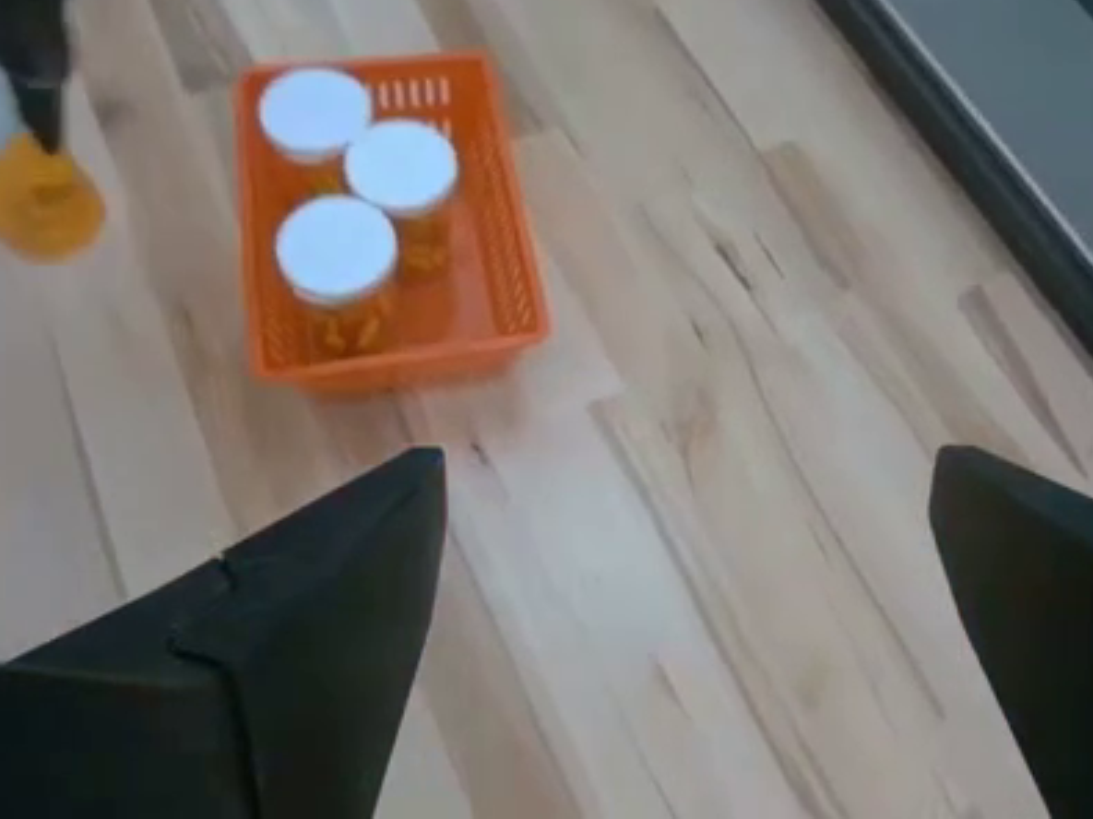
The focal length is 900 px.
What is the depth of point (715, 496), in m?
0.392
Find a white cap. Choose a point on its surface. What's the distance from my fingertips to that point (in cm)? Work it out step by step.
Where the fingertips would meet: pixel (693, 478), depth: about 10.9 cm
White cap: pixel (336, 236), depth: about 34.8 cm
Forward = object depth - fingertip depth = 34.8 - 10.9 = 23.9 cm
Right of the fingertips: about -11.5 cm
Down from the fingertips: about -5.3 cm
Distance = sqrt(forward^2 + right^2 + down^2) = sqrt(23.9^2 + (-11.5)^2 + (-5.3)^2) = 27.0 cm
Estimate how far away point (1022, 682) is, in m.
0.087
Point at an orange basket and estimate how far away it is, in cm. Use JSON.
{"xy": [471, 347], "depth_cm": 34.8}
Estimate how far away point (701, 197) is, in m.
0.465
